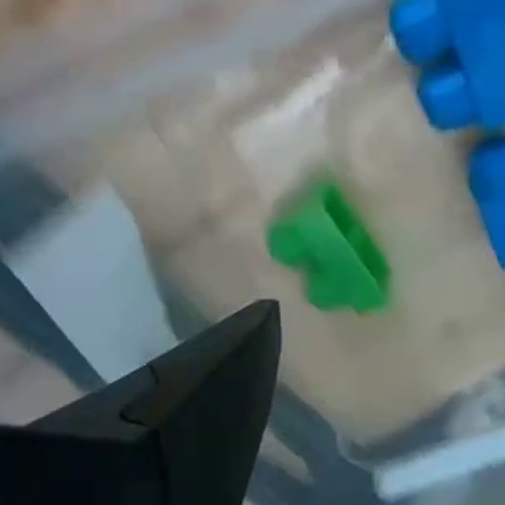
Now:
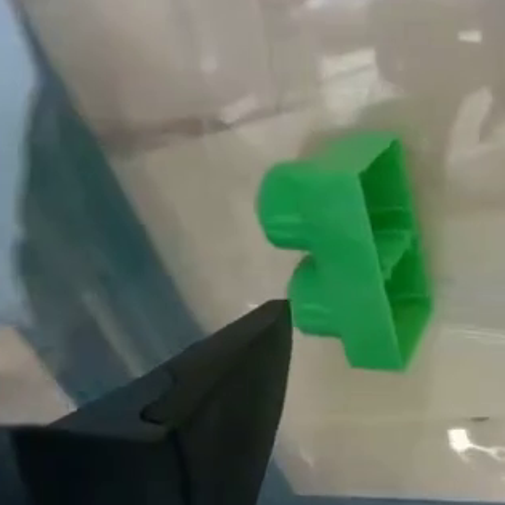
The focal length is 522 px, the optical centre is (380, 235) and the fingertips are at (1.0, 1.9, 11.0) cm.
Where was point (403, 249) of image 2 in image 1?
[361, 235]
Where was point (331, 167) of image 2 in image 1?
[305, 212]
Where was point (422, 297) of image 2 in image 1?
[382, 256]
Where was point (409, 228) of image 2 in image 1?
[357, 221]
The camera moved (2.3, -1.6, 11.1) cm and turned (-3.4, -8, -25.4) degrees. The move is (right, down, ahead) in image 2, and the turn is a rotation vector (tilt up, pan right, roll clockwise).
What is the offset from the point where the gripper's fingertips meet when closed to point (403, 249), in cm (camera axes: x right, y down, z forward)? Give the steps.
Same point in image 1: (361, 235)
Lens distortion: small
With the camera's turn undone = (361, 235) rotated by (3.4, 8, 25.4) degrees = (440, 213)
Parallax in x = 440 − 403 = 37 px
Pixels from centre = 440 − 380 = 60 px
Depth = (focal length × move right − pixels from centre × move ahead) / parallax = (522 × 2.3 − 60 × 11.1) / 37 = (1200.6 − 666) / 37 = 534.6 / 37 = 14.4 cm
Right of the camera = (x − centre x) × depth / focal length = (403 − 380) × 14.4 / 522 = 0.6 cm
Down from the camera = (y − centre y) × depth / focal length = (249 − 235) × 14.4 / 522 = 0.4 cm
From the fingertips = (right, down, depth) − fingertips = (0.6, 0.4, 14.4) − (1.0, 1.9, 11.0) = (-0.4, -1.5, 3.4) cm
Between the fingers? no
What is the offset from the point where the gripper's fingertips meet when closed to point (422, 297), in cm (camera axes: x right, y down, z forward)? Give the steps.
Same point in image 1: (382, 256)
Lens distortion: small
With the camera's turn undone = (382, 256) rotated by (3.4, 8, 25.4) degrees = (450, 241)
Parallax in y = 241 − 297 = -56 px
Pixels from centre = 241 − 235 = 6 px
Depth = (focal length × move down − pixels from centre × move ahead) / parallax = (522 × (-1.6) − 6 × 11.1) / (-56) = (-835.2 − 66.6) / (-56) = -901.8 / (-56) = 16.1 cm
Right of the camera = (x − centre x) × depth / focal length = (422 − 380) × 16.1 / 522 = 1.3 cm
Down from the camera = (y − centre y) × depth / focal length = (297 − 235) × 16.1 / 522 = 1.9 cm
From the fingertips = (right, down, depth) − fingertips = (1.3, 1.9, 16.1) − (1.0, 1.9, 11.0) = (0.3, 0.0, 5.1) cm
Between the fingers? no
